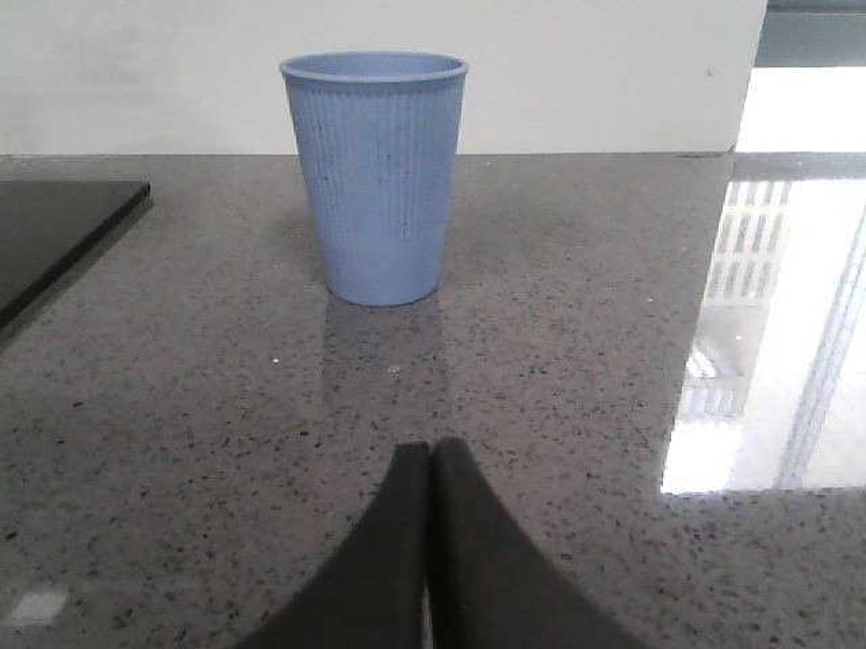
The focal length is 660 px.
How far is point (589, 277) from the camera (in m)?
0.357
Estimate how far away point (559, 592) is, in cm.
7.0
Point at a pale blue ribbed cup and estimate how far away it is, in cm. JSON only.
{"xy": [372, 176], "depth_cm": 28.1}
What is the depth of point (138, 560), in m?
0.187
